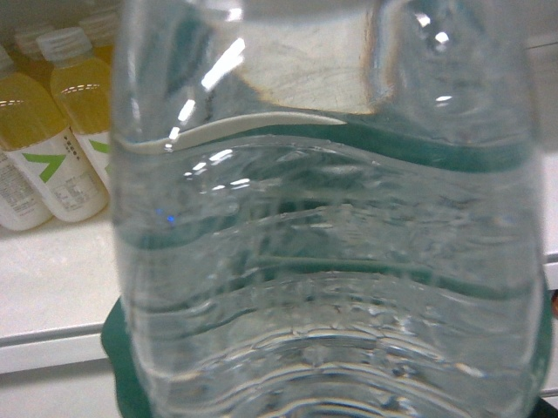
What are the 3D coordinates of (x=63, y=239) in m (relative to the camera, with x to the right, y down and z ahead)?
(-0.246, 0.026, 0.385)

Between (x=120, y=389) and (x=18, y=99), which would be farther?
(x=18, y=99)

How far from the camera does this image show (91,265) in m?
0.346

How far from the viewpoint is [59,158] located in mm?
353

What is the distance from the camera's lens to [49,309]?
1.012 feet

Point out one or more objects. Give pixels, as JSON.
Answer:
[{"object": "clear ribbed water bottle", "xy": [331, 262]}, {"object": "white shelf", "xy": [52, 271]}]

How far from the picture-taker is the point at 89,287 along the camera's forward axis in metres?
0.322

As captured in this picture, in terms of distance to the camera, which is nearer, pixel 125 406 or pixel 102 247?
pixel 125 406

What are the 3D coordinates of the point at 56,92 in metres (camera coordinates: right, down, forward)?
(-0.211, -0.115, 0.319)

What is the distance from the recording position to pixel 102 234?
0.379 meters

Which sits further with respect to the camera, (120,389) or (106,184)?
(106,184)

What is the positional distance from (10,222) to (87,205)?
0.089 meters

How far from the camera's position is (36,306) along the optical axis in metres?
0.315

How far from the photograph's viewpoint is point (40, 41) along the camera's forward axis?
302 mm

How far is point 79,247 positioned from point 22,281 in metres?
0.059

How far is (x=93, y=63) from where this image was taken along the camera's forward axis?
1.030 ft

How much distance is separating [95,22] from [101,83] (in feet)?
0.164

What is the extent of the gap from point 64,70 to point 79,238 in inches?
6.81
